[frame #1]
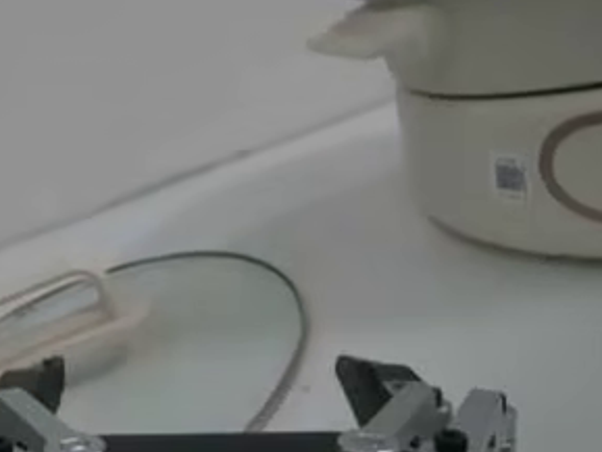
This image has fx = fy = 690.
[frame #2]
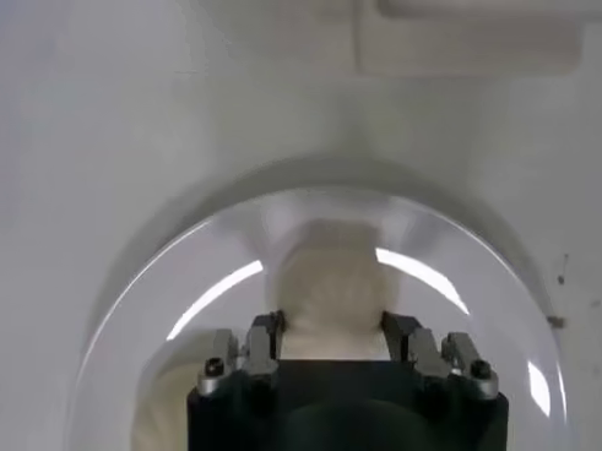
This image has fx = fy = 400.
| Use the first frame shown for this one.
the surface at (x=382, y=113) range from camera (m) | 0.693 |
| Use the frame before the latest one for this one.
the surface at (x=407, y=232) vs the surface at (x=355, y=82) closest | surface at (x=407, y=232) |
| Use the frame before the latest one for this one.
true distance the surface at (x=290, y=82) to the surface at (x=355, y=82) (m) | 0.065 |
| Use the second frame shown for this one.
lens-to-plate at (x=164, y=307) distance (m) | 0.247 |
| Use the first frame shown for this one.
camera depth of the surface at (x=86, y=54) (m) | 0.642 |
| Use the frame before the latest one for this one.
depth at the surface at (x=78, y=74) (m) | 0.647 |
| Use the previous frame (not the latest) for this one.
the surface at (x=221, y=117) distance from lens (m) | 0.693 |
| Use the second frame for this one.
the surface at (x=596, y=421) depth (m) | 0.284 |
